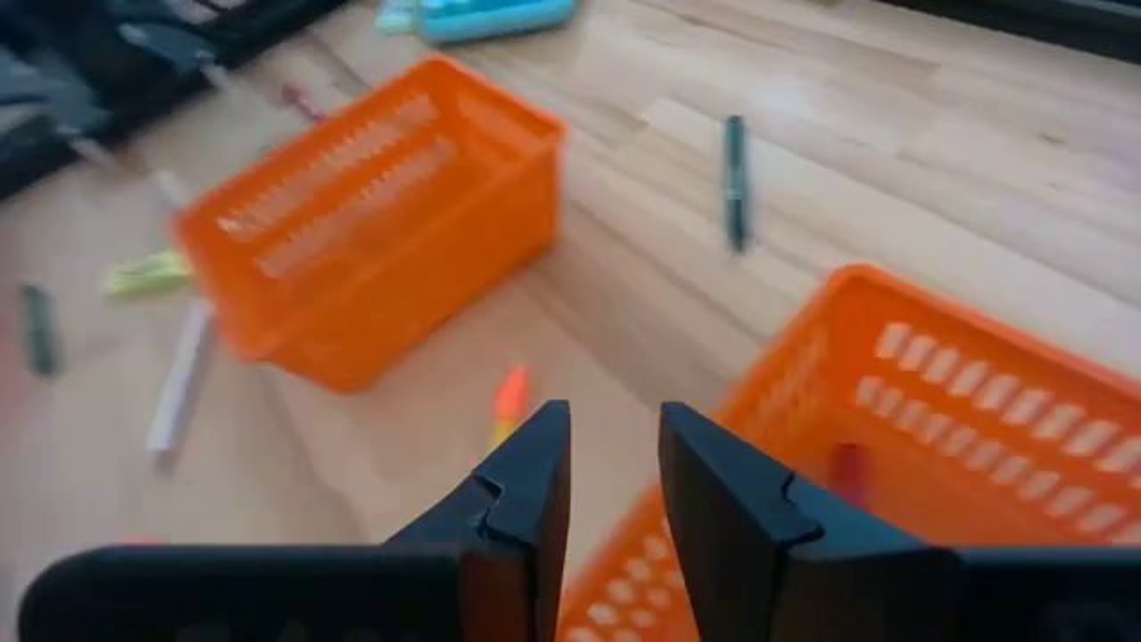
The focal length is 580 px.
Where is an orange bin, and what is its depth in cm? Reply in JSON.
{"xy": [385, 216], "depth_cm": 30.9}
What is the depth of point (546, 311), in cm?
25.5
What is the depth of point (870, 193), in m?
0.256
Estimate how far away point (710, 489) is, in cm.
7.9
